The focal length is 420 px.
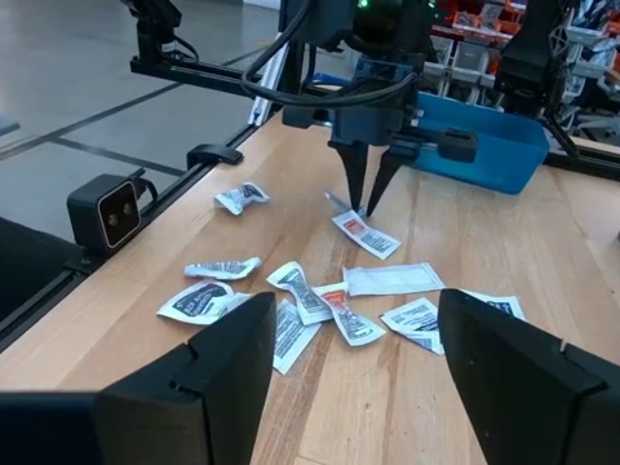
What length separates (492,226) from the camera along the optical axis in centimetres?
45.0

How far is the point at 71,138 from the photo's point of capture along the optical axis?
212.5 centimetres

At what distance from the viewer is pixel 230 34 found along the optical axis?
368.9 centimetres

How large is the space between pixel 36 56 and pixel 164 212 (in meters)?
3.51

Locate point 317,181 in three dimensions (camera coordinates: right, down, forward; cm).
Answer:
(0.8, -5.8, 48.1)

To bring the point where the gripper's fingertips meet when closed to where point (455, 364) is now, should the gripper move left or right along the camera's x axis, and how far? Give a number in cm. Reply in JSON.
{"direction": "right", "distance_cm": 2.1}

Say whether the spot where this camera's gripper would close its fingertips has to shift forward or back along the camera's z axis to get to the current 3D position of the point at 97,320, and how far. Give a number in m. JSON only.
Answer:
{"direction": "forward", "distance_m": 0.169}

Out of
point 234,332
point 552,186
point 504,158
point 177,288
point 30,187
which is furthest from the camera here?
point 30,187

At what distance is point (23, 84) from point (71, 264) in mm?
2935

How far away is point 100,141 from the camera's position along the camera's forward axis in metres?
2.14

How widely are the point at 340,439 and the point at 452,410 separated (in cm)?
7.5

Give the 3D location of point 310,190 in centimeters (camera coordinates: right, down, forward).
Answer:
(0.1, -4.6, 46.1)

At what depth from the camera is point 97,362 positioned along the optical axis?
253 mm

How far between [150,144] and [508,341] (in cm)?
232.6

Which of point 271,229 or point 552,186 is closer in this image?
point 271,229

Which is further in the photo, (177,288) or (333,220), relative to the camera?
(333,220)

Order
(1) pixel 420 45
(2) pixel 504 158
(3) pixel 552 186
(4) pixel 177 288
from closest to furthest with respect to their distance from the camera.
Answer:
(4) pixel 177 288 → (1) pixel 420 45 → (2) pixel 504 158 → (3) pixel 552 186

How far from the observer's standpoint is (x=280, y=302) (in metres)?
0.31

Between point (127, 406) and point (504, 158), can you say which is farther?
point (504, 158)

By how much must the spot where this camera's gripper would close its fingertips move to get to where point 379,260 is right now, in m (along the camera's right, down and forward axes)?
(0.049, 0.006, 0.264)

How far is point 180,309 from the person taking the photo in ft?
0.95

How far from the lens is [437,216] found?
45.3 cm

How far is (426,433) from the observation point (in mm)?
241

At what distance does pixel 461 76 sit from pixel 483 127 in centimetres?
151.8

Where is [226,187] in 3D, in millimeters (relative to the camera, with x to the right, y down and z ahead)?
(-87, -47, 443)

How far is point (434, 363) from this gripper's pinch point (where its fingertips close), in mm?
203

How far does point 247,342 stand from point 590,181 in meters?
0.67
